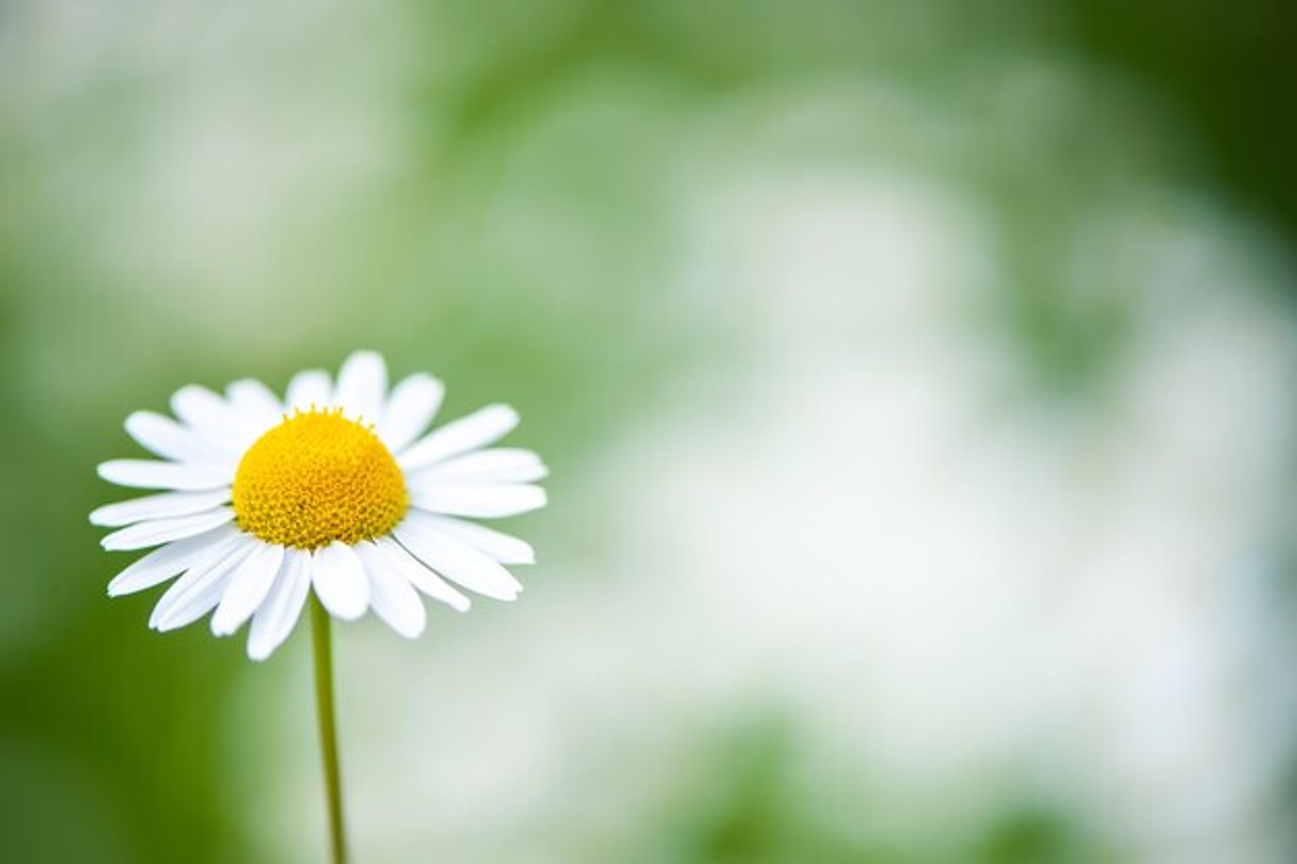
- the chamomile flower at column 320, row 502 z-depth: 16 cm
- the white petal at column 158, row 506 distance from viewpoint: 16 cm
- camera depth of the yellow disc floret at column 318, row 483: 16 cm
- est. distance the yellow disc floret at column 318, row 483 to point column 313, row 581: 1 cm
